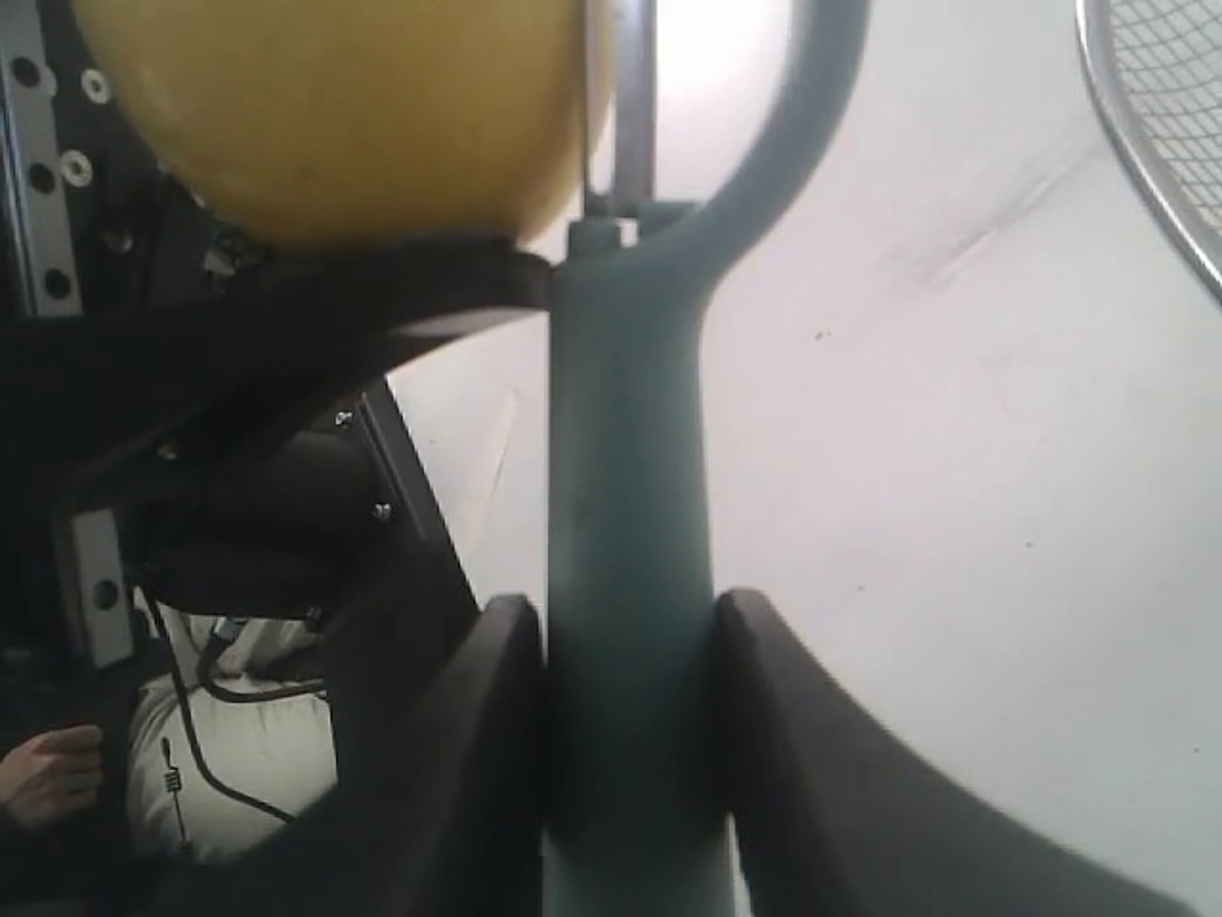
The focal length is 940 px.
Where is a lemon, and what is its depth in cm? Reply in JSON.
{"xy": [342, 107], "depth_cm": 8.8}
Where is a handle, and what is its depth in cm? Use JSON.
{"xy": [627, 574], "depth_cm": 9.9}
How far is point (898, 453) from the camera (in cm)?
27.6
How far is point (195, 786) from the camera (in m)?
0.53
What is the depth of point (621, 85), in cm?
11.1
